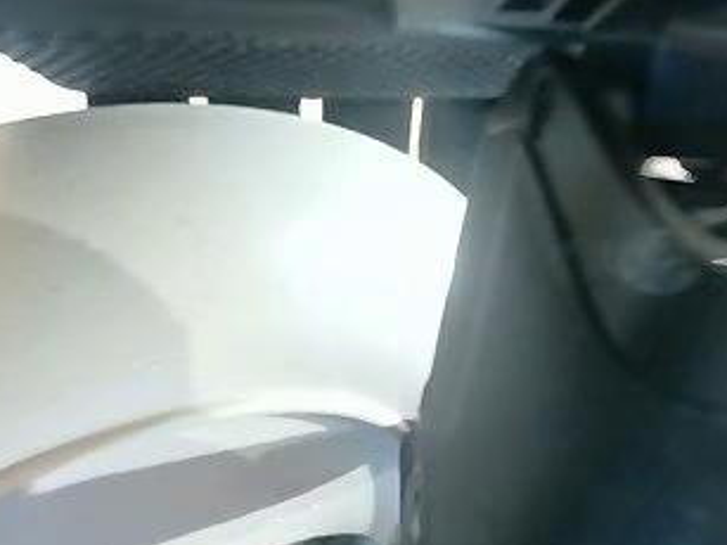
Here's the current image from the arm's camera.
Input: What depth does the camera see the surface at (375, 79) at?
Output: 8.2 centimeters
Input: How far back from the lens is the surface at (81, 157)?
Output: 10.1 centimeters
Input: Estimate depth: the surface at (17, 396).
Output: 10.5 centimeters
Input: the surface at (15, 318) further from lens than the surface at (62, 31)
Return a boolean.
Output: true
